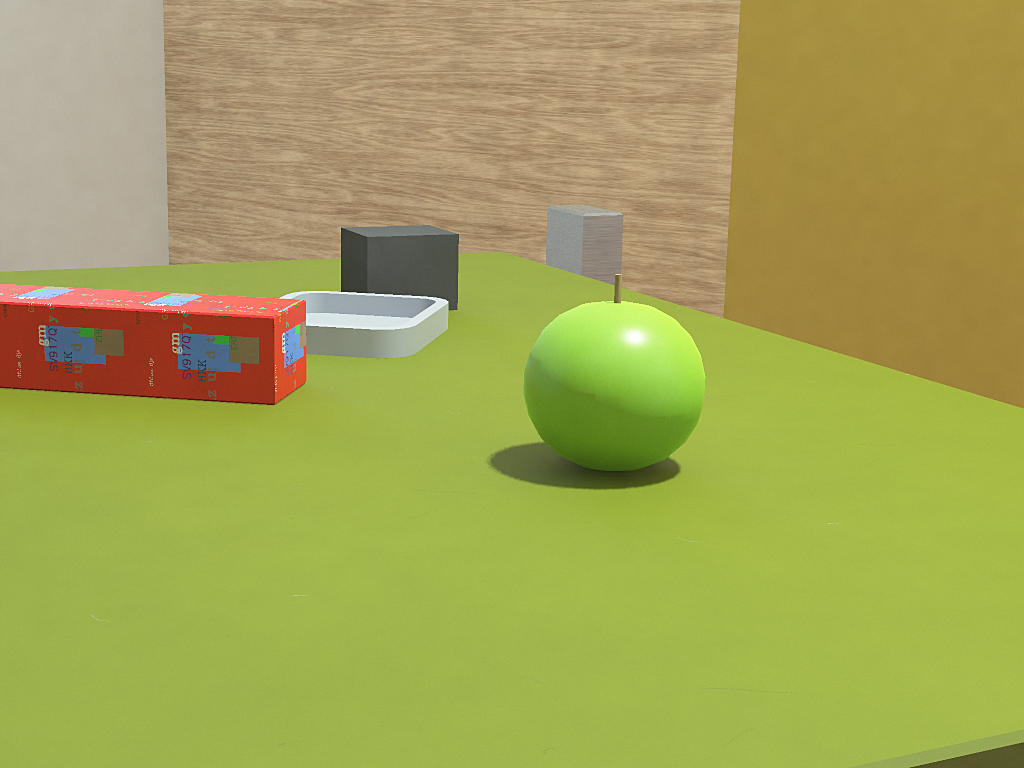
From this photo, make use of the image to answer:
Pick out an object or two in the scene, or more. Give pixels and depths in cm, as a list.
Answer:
- block (401, 261): 87.4 cm

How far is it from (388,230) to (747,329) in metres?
0.209

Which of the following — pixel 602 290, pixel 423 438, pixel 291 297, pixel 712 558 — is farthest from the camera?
pixel 602 290

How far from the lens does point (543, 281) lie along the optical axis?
1.007m

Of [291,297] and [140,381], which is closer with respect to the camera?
[140,381]

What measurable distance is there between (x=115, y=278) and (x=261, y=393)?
14.17 inches

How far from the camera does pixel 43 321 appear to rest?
66.3 cm

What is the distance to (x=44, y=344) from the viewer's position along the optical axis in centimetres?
66.5

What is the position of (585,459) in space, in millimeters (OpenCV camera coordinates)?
(26, 26, 552)

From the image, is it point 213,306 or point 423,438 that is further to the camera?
point 213,306

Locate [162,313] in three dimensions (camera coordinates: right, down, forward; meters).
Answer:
(-0.145, -0.029, 0.653)

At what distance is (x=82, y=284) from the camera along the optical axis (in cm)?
95.1

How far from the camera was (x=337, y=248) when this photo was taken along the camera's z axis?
3714 millimetres

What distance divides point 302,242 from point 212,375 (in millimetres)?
3150

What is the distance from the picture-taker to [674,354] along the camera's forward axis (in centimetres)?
54.4

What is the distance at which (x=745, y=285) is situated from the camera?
1222 millimetres

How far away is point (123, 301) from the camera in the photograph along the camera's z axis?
673 mm

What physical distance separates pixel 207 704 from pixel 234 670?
0.067 ft
